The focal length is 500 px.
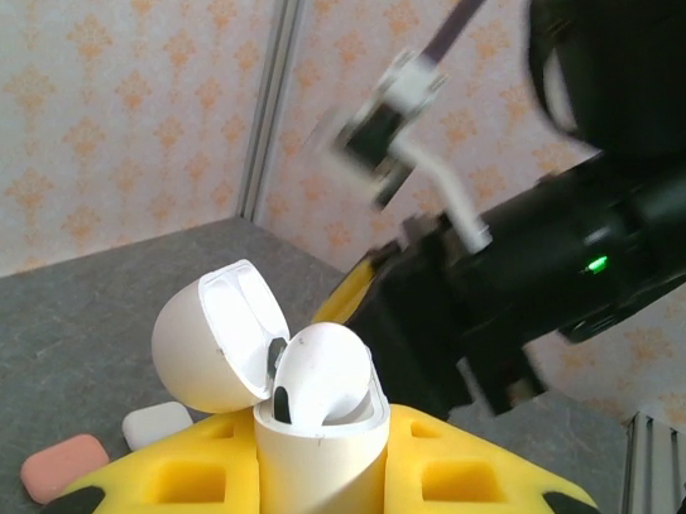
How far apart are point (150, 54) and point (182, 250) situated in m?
0.287

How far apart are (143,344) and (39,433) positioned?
151mm

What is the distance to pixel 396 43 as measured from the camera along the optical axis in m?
0.760

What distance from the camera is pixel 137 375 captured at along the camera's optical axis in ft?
1.664

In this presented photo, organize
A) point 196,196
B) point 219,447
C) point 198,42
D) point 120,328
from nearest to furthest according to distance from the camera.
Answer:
point 219,447 < point 120,328 < point 198,42 < point 196,196

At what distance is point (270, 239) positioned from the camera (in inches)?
34.92

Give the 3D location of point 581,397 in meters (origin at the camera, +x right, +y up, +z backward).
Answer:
(0.350, -0.206, -0.749)

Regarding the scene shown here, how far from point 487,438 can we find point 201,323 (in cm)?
57.7

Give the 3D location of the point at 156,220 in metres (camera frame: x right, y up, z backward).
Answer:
(-0.308, 0.060, -0.801)

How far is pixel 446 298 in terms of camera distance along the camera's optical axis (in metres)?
0.186

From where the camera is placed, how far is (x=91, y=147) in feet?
2.118

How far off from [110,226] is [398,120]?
665mm

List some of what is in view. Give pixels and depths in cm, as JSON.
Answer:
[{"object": "white charging case", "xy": [320, 451], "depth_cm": 6.8}, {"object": "lid", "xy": [214, 340], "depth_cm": 6.7}]

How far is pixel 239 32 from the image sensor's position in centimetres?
77.4

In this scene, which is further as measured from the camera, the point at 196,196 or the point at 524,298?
the point at 196,196

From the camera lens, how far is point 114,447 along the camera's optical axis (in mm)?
426

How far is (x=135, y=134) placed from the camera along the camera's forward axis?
69.6 centimetres

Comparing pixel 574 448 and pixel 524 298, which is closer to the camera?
pixel 524 298
